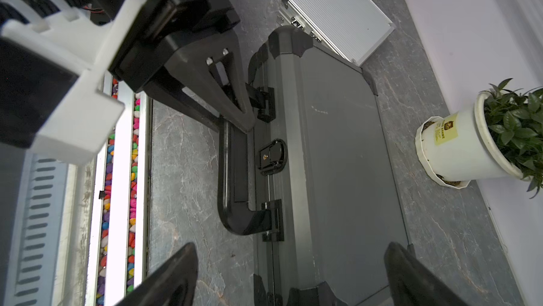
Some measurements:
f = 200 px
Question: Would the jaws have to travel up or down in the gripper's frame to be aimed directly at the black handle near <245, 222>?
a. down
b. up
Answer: a

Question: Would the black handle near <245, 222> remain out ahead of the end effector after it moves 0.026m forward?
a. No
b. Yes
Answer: b

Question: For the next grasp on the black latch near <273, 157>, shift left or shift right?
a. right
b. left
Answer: b

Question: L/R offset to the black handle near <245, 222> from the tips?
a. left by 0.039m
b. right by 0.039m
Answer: a

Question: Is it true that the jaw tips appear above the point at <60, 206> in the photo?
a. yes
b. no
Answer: b

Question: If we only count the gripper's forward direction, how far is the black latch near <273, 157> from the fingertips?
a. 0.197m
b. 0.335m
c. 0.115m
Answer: c

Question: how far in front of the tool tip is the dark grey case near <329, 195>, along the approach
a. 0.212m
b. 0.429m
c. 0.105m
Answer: c

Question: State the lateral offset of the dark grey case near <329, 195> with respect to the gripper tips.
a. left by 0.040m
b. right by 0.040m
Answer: b

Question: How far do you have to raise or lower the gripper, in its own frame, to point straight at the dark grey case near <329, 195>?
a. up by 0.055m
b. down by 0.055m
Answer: b

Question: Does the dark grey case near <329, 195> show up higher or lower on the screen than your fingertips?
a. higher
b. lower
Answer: a

